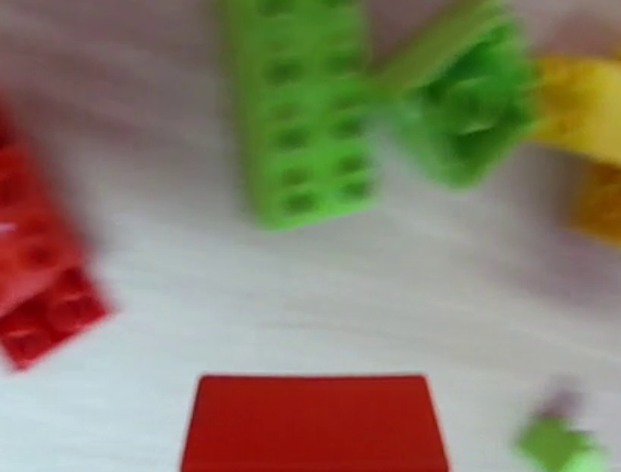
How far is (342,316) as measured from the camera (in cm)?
19.9

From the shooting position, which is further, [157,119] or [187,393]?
[187,393]

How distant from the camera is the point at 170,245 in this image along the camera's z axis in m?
0.168

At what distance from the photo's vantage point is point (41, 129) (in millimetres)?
144

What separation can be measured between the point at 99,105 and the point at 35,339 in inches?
2.30

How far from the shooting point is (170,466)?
18.6 cm

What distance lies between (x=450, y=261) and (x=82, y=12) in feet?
0.461

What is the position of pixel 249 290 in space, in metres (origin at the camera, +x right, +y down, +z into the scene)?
(-0.017, 0.015, 0.182)

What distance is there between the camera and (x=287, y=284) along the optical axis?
0.614ft

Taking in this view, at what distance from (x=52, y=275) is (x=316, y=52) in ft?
0.265

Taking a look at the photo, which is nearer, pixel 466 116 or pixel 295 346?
pixel 466 116

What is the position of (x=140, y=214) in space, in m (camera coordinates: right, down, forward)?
(-0.044, -0.006, 0.162)

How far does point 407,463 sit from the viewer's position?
69 mm

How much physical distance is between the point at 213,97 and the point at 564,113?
0.366ft

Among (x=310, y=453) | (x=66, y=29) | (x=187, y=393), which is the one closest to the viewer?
(x=310, y=453)

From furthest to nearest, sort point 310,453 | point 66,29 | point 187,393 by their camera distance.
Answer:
point 187,393 → point 66,29 → point 310,453

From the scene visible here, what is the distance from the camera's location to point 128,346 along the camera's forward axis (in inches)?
6.69

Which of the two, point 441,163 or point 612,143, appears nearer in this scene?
point 441,163

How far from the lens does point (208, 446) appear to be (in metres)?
0.071

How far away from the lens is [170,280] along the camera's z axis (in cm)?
17.1

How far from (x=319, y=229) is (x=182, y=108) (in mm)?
54

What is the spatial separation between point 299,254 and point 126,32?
8.0 cm

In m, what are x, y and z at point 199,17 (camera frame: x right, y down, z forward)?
(-0.028, -0.056, 0.154)
